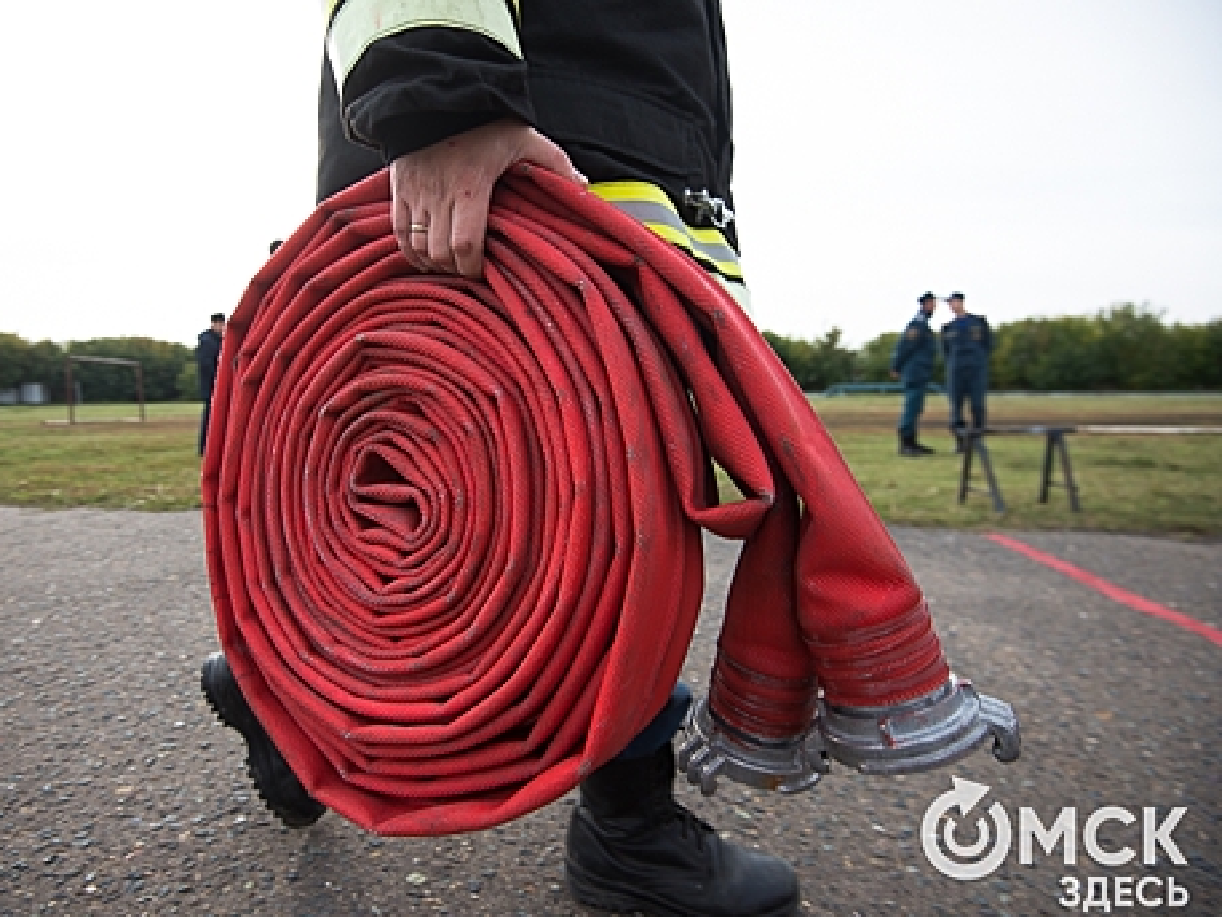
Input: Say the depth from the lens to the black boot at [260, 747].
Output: Looks like 39.3 inches.
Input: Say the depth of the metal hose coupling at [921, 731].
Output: Looks like 27.3 inches.
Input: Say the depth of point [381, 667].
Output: Looks like 30.0 inches.
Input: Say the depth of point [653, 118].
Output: Looks like 32.8 inches.
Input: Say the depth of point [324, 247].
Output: Looks like 30.9 inches.
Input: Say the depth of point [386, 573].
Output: Looks like 30.6 inches.
